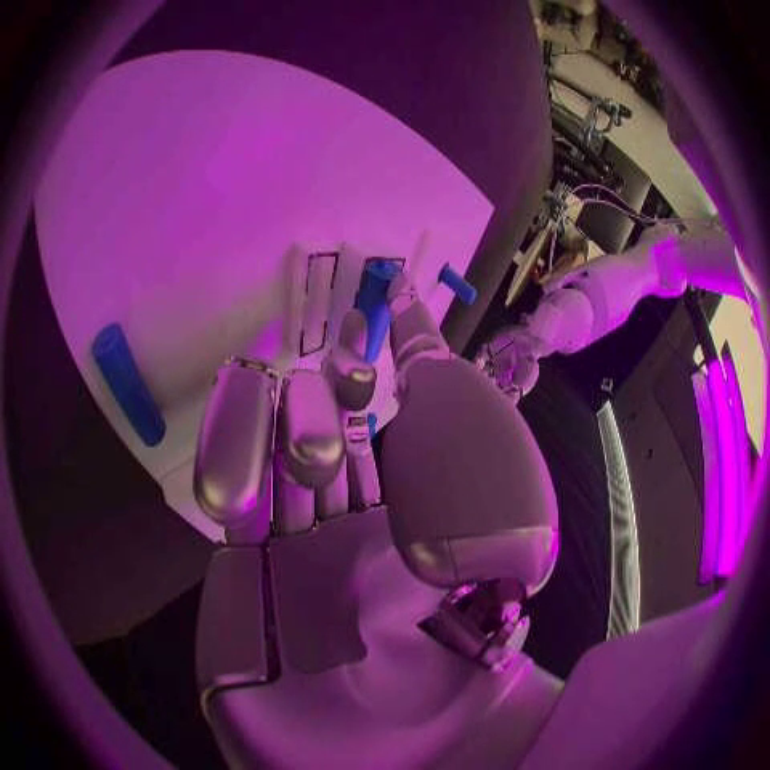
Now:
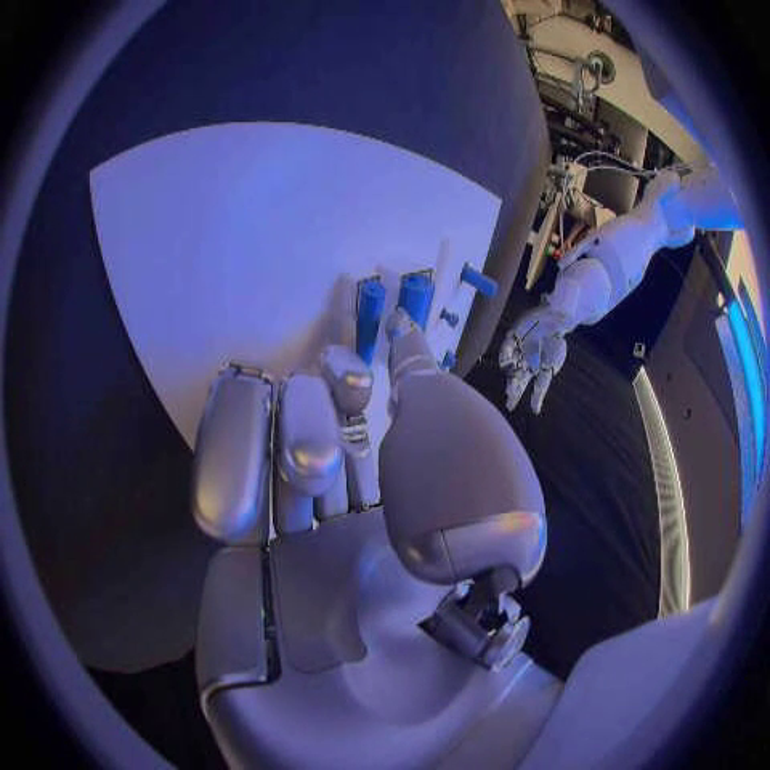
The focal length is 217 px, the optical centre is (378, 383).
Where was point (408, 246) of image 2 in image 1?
[382, 227]
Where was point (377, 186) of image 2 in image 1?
[353, 150]
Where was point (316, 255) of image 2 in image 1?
[267, 216]
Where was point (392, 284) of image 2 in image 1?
[353, 266]
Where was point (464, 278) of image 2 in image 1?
[443, 278]
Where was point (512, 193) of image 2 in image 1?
[506, 204]
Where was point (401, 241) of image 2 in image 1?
[375, 220]
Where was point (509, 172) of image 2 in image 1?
[506, 182]
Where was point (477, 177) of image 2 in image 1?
[472, 175]
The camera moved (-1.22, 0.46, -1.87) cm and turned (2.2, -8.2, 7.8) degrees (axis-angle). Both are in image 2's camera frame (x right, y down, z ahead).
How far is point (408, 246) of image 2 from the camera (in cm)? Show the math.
Same point in image 1: (382, 227)
Lens distortion: too large to triangulate
Depth ≈ 15.5 cm
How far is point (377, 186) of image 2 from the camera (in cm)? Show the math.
Same point in image 1: (353, 150)
Lens distortion: too large to triangulate
Depth ≈ 11.1 cm
